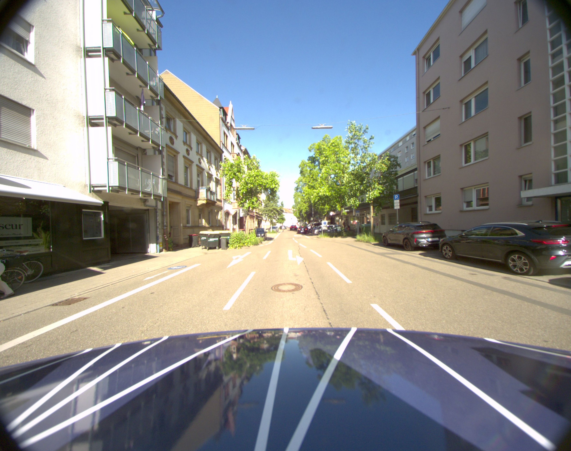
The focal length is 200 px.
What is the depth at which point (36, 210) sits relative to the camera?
6713 millimetres

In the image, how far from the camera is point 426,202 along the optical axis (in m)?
16.1

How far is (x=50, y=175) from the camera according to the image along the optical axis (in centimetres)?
699

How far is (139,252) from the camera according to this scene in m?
12.3

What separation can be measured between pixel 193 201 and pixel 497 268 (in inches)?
744

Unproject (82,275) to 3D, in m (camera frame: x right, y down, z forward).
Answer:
(-7.72, 1.81, 7.59)

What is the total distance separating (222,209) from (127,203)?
14.8 m

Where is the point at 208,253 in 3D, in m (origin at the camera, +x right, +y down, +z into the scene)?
(-5.28, 1.75, 13.55)

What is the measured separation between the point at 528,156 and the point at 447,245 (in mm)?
5788

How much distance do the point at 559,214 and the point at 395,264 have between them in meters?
7.07

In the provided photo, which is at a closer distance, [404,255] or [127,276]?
[127,276]

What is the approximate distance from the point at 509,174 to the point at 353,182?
31.8ft

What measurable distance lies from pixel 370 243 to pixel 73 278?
680 inches

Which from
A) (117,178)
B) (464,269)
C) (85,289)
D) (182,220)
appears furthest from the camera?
(182,220)

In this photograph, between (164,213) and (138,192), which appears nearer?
(138,192)

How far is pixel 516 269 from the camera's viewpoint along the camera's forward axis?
5.86 meters

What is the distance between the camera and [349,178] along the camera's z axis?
61.7ft

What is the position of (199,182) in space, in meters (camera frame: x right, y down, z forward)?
(-8.43, -4.33, 19.40)

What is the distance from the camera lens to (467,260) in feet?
24.4

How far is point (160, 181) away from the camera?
10.8m

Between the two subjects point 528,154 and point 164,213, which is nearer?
point 528,154

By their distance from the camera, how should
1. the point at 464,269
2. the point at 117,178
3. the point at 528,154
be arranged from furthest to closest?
the point at 528,154 → the point at 117,178 → the point at 464,269

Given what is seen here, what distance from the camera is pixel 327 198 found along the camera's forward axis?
2363 centimetres
